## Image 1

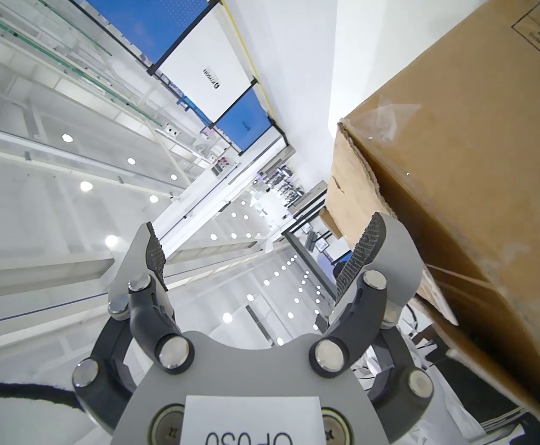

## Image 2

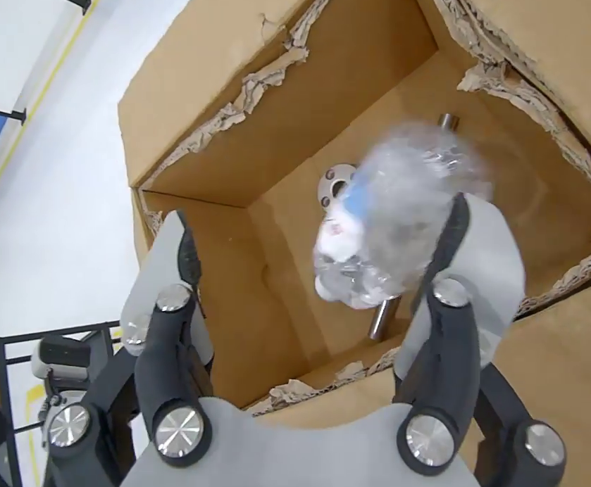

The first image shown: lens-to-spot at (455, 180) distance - 0.088 meters.
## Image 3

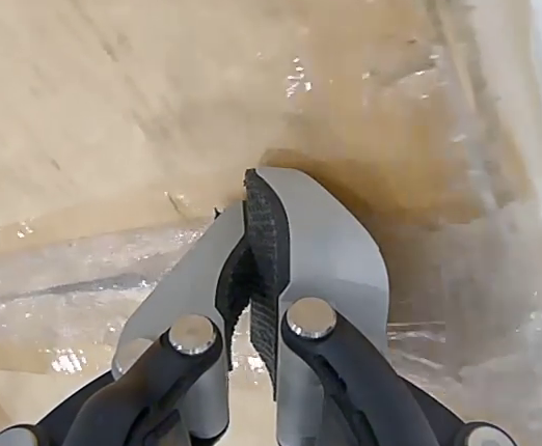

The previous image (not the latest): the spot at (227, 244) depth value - 0.385 meters.
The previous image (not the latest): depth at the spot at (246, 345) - 0.340 meters.
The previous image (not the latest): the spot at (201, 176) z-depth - 0.346 meters.
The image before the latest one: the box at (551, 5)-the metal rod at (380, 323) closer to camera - The box.
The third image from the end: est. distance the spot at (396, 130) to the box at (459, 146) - 0.029 meters.
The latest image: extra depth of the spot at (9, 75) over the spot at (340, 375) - 0.064 meters.
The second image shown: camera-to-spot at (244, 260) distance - 0.394 meters.
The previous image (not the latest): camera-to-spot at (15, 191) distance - 2.987 meters.
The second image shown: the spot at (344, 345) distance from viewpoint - 0.368 meters.
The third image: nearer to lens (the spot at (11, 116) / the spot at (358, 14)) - The spot at (358, 14).
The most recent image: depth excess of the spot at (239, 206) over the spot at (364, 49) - 0.027 meters.
